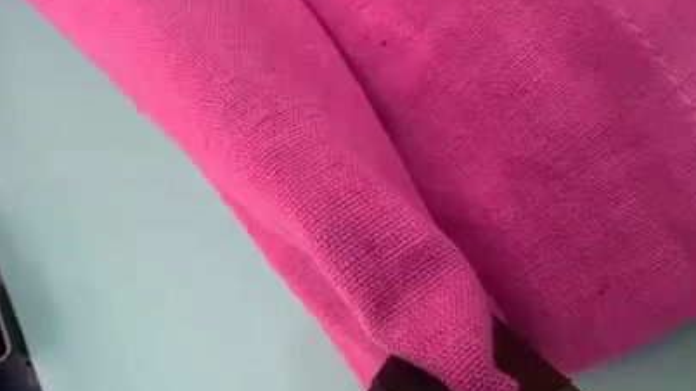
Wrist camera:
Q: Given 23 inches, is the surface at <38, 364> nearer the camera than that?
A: yes
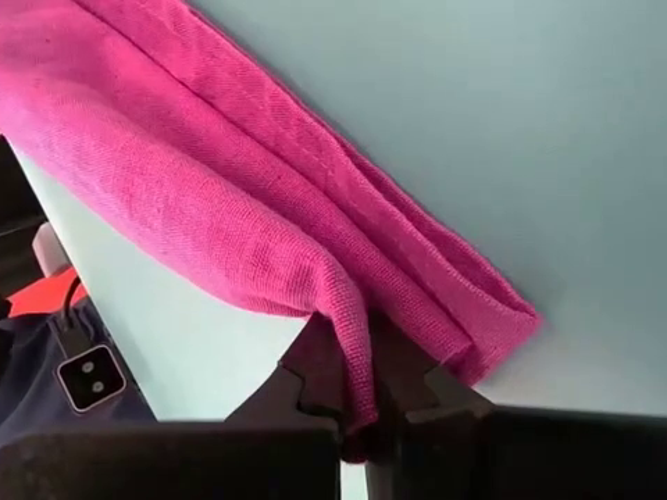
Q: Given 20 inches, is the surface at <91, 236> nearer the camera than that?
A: yes
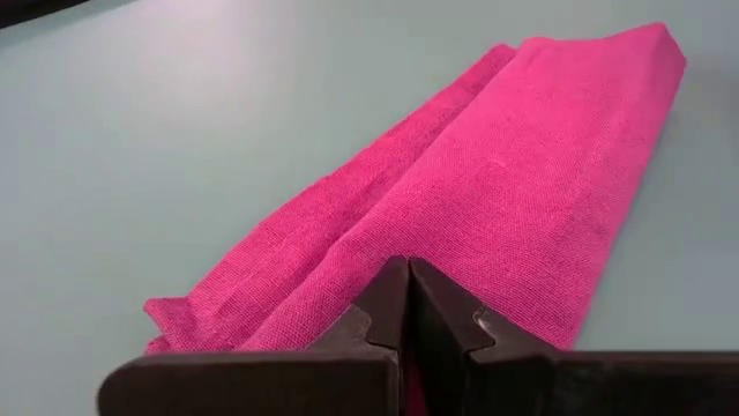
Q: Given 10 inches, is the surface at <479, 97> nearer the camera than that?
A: yes
